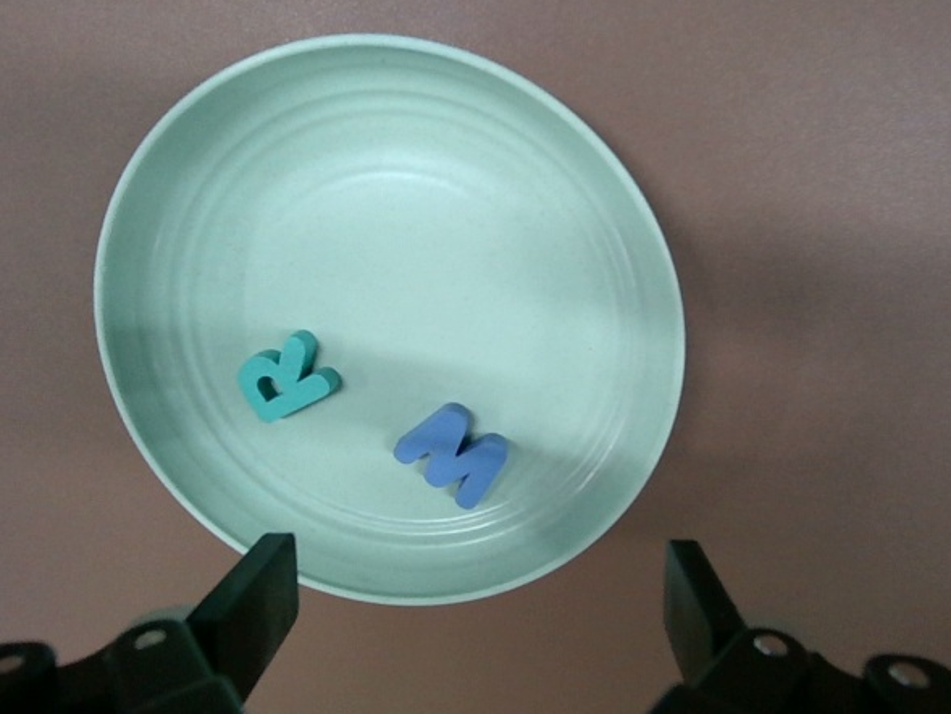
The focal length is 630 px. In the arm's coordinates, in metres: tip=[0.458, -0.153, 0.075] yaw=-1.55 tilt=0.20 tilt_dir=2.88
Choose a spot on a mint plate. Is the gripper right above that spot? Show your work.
Mint plate: at (388, 197)
Going straight down, the gripper lands at: (504, 447)
Error right in the image ≈ -0.038 m
Error up in the image ≈ 0.092 m
Image right, in the arm's axes = (cos(yaw), sin(yaw)) = (cos(-1.55), sin(-1.55)) = (0.021, -1.000)
Image up, in the arm's axes = (-sin(yaw), cos(yaw)) = (1.000, 0.021)
Move = error right × image right + error up × image up = -0.038 × (0.021, -1.000) + 0.092 × (1.000, 0.021) = (0.091, 0.040) m
Goal = tip + move = (0.458, -0.153) + (0.091, 0.040) = (0.549, -0.113) m
Length of the move = √(0.091² + 0.040²) = 0.099 m
Lined up (within 0.02 m)? 0.099 ≥ 0.02, so no
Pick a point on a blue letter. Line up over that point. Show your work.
Blue letter: at (456, 454)
Going straight down, the gripper lands at: (504, 447)
Error right in the image ≈ -0.018 m
Error up in the image ≈ -0.005 m
Image right, in the arm's axes = (cos(yaw), sin(yaw)) = (cos(-1.55), sin(-1.55)) = (0.021, -1.000)
Image up, in the arm's axes = (-sin(yaw), cos(yaw)) = (1.000, 0.021)
Move = error right × image right + error up × image up = -0.018 × (0.021, -1.000) + (-0.005) × (1.000, 0.021) = (-0.005, 0.018) m
Goal = tip + move = (0.458, -0.153) + (-0.005, 0.018) = (0.453, -0.135) m
Length of the move = √((-0.005)² + 0.018²) = 0.019 m
Lined up before the move (within 0.02 m)? 0.019 < 0.02, so yes
